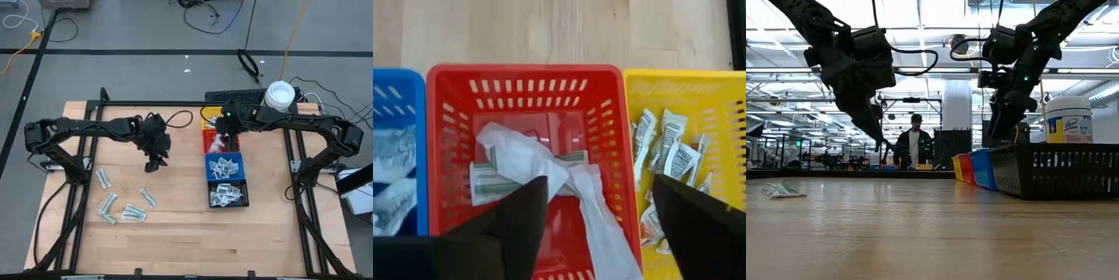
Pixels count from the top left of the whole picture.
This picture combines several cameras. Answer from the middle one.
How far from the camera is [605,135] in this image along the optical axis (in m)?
0.17

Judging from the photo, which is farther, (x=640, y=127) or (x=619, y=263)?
(x=640, y=127)

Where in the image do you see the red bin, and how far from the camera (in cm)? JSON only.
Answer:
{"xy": [450, 117], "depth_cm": 15.7}

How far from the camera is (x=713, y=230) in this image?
63 mm

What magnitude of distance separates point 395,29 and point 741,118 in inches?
10.71

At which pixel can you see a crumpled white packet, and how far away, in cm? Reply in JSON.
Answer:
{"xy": [529, 158], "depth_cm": 17.7}

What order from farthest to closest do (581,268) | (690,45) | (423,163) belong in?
1. (690,45)
2. (581,268)
3. (423,163)

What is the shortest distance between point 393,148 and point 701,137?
0.779ft

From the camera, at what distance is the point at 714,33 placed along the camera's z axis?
0.24m

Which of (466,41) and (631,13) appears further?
(631,13)

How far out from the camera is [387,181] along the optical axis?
16.9 centimetres

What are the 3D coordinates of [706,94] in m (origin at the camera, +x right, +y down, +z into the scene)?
(0.120, -0.037, 0.197)

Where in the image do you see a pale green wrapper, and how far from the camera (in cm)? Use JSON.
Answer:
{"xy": [491, 187], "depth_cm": 18.2}

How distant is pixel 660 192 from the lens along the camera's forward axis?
0.10 meters

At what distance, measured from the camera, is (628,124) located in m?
0.15

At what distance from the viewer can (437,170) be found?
135mm

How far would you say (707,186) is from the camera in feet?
0.68

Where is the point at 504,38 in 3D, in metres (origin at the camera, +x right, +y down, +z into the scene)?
(-0.044, -0.082, 0.208)

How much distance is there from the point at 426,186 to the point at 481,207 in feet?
0.19

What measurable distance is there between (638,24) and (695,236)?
213 mm
